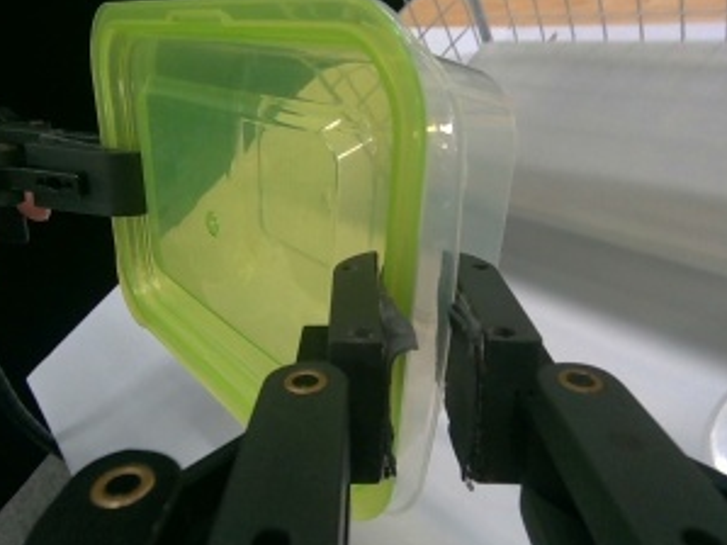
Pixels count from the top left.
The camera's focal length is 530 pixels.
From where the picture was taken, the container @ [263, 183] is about 17.6 centimeters away.
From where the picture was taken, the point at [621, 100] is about 33.0 centimeters away.
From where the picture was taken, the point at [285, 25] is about 11.3 centimeters away.
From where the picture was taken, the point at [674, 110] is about 30.6 centimeters away.
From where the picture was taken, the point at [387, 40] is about 8.8 centimeters away.
